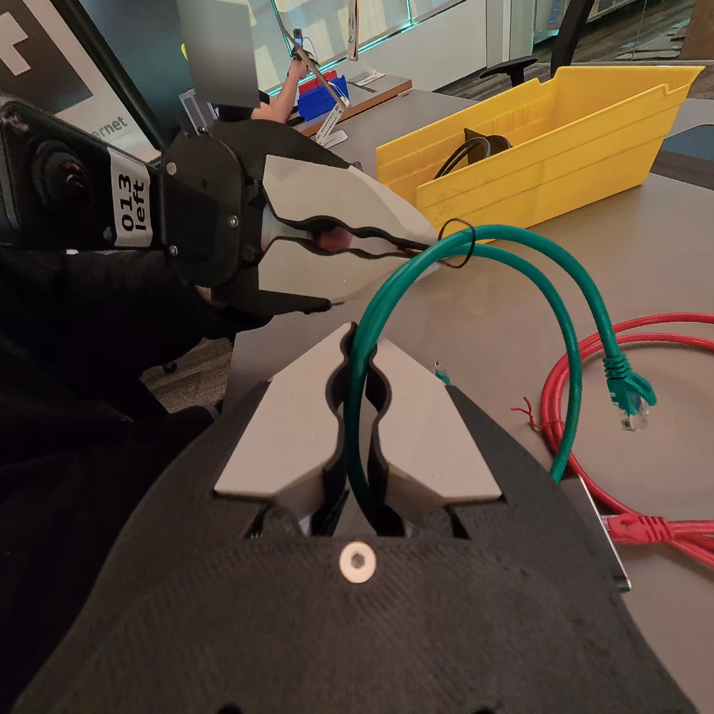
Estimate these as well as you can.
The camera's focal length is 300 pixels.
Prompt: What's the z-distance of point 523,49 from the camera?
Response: 378.5 cm

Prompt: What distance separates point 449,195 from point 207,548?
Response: 36.3 cm

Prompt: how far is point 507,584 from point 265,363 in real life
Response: 34.7 cm

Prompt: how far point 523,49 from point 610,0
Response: 87.2 cm

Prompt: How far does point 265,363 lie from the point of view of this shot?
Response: 36.5 cm

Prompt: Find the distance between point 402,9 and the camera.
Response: 358.3 cm

